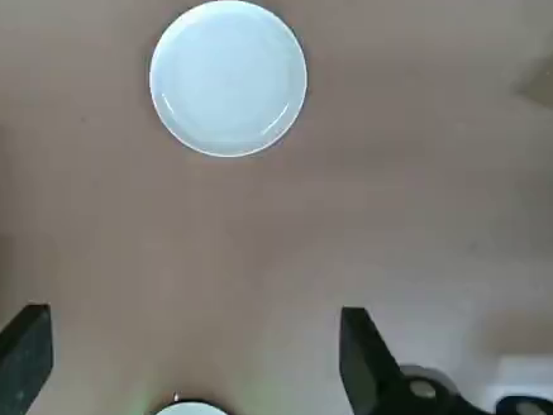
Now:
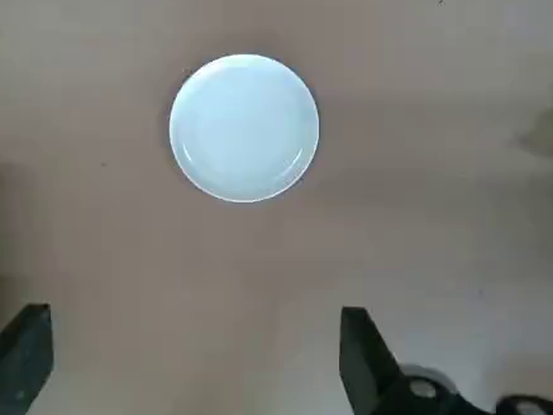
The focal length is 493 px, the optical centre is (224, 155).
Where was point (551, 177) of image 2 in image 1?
[548, 129]
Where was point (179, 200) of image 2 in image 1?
[162, 156]
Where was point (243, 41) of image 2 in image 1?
out of view
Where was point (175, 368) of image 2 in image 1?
[163, 325]
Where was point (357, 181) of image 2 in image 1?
[347, 134]
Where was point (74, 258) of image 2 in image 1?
[57, 217]
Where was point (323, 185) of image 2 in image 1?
[312, 139]
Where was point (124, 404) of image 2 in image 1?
[114, 360]
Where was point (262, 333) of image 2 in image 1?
[251, 289]
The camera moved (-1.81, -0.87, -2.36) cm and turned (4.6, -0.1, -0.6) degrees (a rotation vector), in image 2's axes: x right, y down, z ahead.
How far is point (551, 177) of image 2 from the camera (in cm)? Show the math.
In image 1: (548, 129)
Lens distortion: small
Corrected for the turn = (548, 129) rotated by (-4.6, 0.1, 0.6) degrees = (549, 172)
Shift in y = 172 − 177 = -5 px, too small to triangulate
Depth ≈ 63.9 cm
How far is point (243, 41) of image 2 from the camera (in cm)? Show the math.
In image 1: out of view, so can't triangulate
Depth ≈ 60.4 cm
